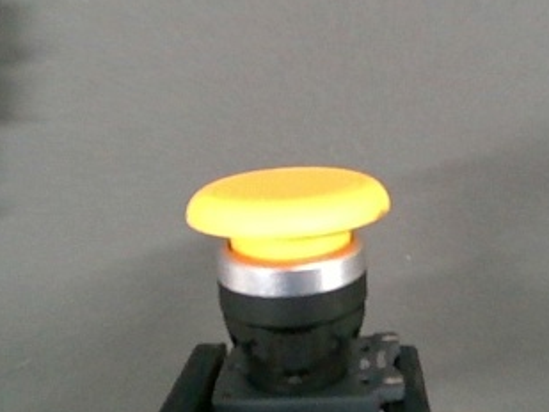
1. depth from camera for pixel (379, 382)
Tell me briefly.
The camera is 13.5 centimeters from pixel (379, 382).
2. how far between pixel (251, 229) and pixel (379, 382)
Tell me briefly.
I'd say 3.9 centimeters.
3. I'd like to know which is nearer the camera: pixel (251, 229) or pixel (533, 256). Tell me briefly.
Closer: pixel (251, 229)
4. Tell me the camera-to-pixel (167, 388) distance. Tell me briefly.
It's about 25.7 centimeters away.
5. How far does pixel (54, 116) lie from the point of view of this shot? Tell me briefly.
I'd say 23.5 centimeters.
